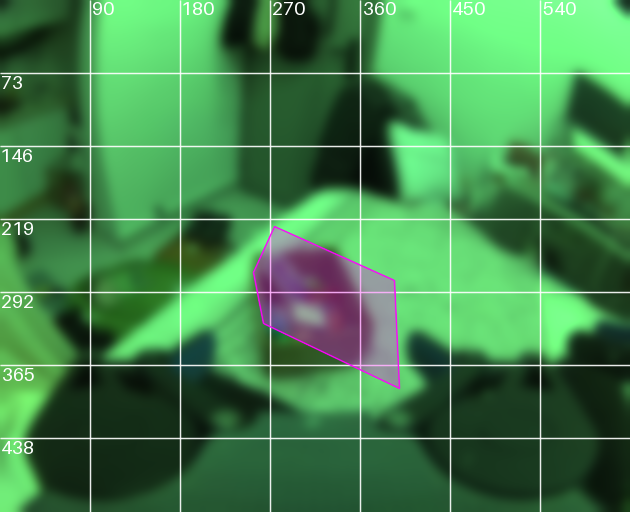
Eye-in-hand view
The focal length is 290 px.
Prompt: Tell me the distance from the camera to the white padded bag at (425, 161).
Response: Around 88.8 cm.

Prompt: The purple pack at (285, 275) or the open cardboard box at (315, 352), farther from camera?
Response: The purple pack.

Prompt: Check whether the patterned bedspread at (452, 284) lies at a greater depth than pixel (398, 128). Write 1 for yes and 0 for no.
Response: 0

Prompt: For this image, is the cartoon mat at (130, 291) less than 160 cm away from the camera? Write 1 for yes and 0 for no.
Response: 1

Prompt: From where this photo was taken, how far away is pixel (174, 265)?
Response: Around 120.2 cm.

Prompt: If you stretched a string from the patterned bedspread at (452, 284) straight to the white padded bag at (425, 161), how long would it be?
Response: Around 48.1 cm.

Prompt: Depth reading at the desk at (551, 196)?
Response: Around 63.8 cm.

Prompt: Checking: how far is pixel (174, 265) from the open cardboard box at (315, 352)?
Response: Around 102.6 cm.

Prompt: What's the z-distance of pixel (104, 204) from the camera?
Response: Around 113.0 cm.

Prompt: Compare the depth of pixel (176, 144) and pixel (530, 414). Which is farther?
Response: Pixel (176, 144).

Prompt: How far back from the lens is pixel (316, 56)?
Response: Around 117.6 cm.

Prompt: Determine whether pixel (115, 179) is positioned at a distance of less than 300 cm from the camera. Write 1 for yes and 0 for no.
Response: 1

